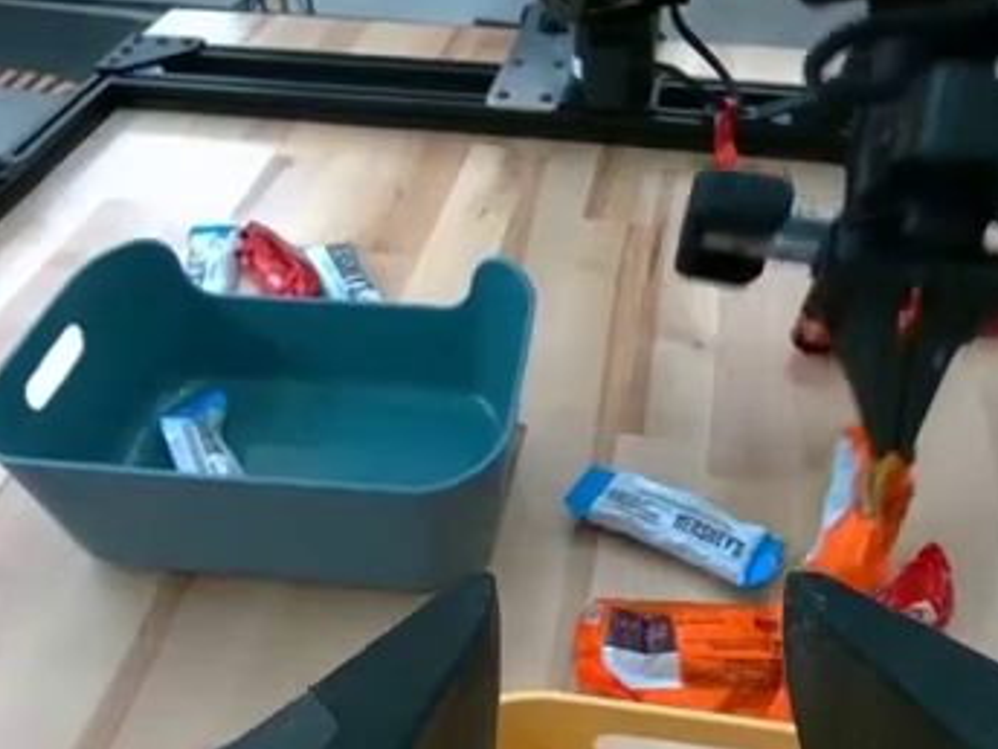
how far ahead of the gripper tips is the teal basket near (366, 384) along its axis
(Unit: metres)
0.344 metres
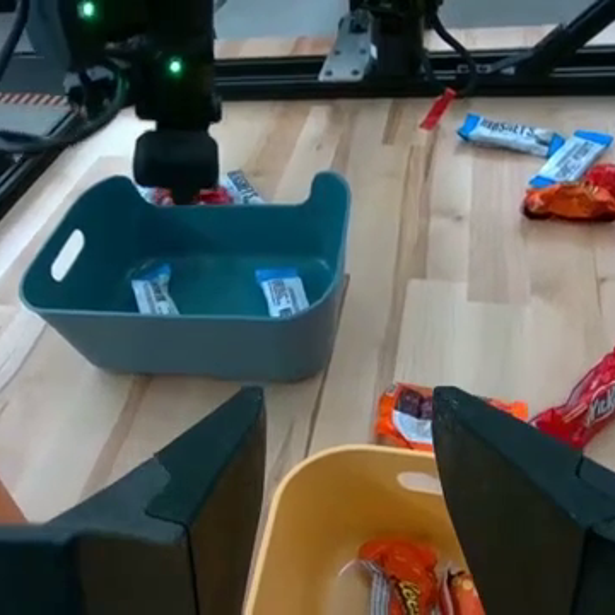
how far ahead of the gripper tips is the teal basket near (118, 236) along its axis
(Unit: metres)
0.329 metres
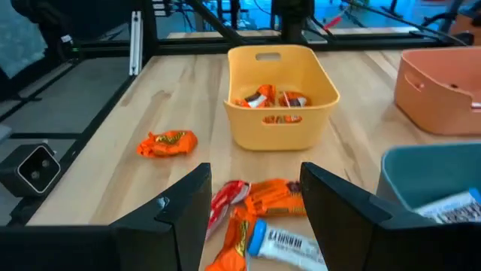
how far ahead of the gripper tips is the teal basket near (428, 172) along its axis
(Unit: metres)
0.112 metres
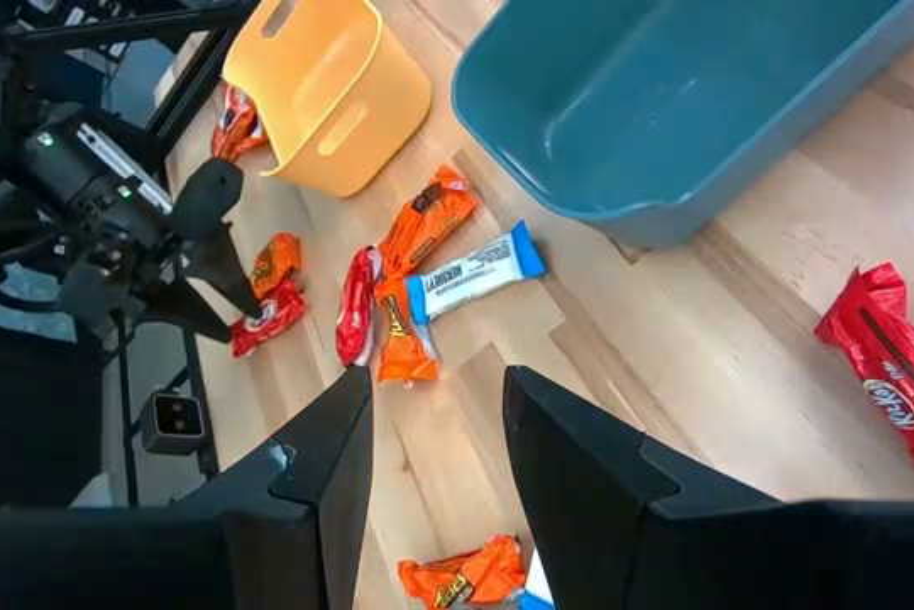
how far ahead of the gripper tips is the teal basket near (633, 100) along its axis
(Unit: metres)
0.221 metres
